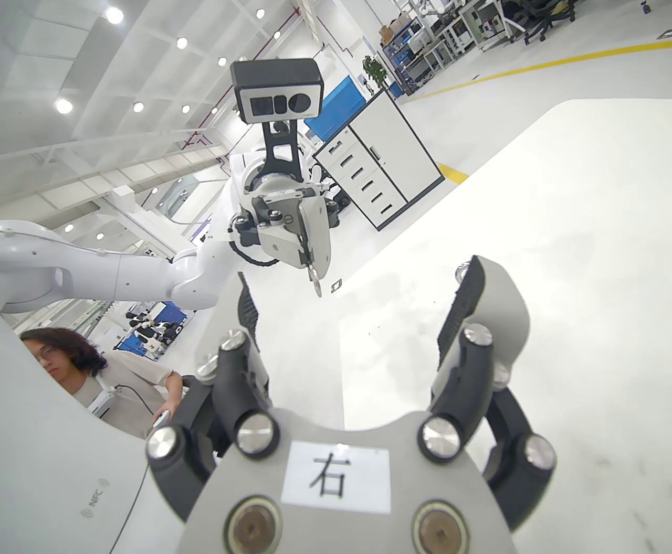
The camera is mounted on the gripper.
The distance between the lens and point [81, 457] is 245 millimeters.
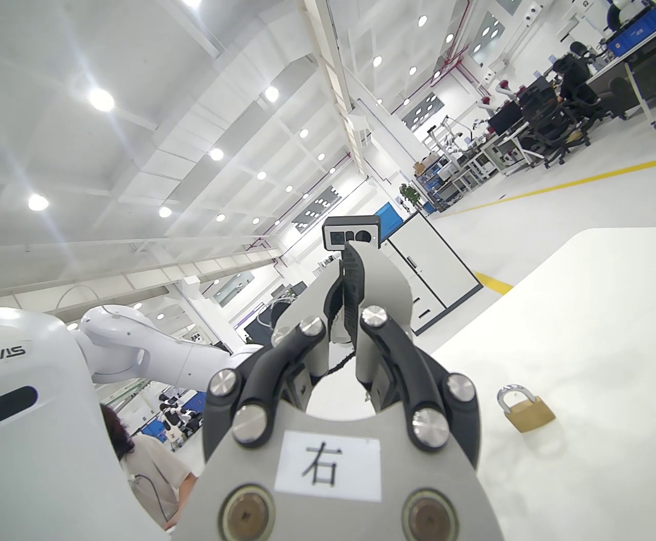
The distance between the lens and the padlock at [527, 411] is 257 millimeters.
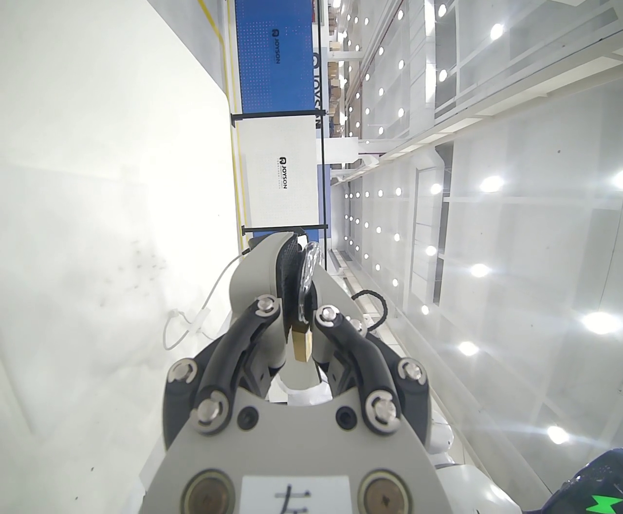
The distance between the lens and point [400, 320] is 6049 millimeters.
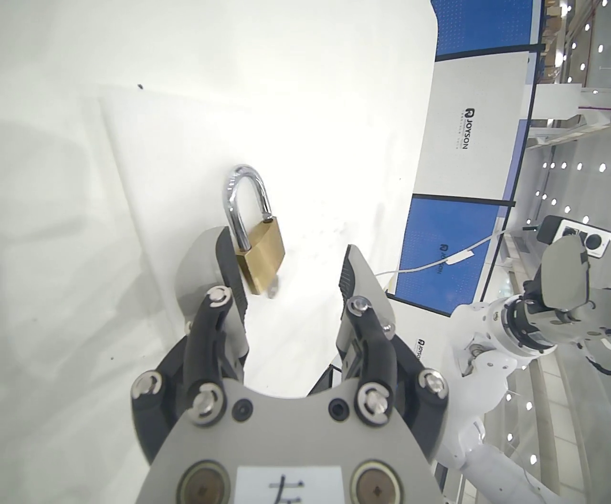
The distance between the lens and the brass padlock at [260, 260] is 145 millimeters.
